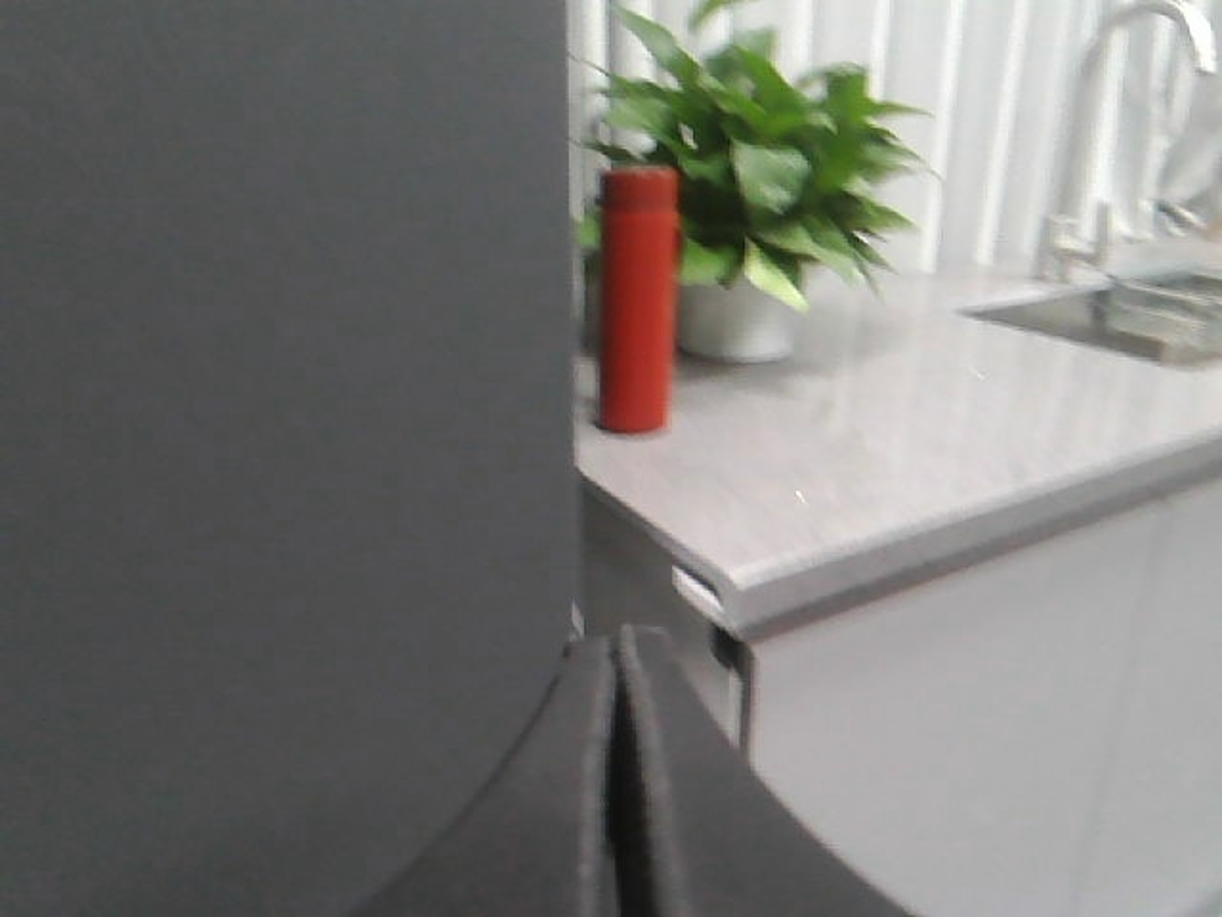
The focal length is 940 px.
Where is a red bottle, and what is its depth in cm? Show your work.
Pixel: (638, 295)
Edge pixels: (599, 299), (675, 301)
Apparent size = √((675 − 599)² + (301 − 299)²) = 76 px
Physical size ≈ 7.0 cm
Depth = focal length × physical size / apparent size = 940 × 7.0 / 76 = 86.6 cm
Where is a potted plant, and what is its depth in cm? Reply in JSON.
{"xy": [755, 172], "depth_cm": 95.6}
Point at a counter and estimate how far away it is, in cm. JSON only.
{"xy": [900, 459], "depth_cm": 83.9}
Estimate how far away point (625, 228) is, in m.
0.824
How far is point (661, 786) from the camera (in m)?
0.078
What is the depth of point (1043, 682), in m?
0.883
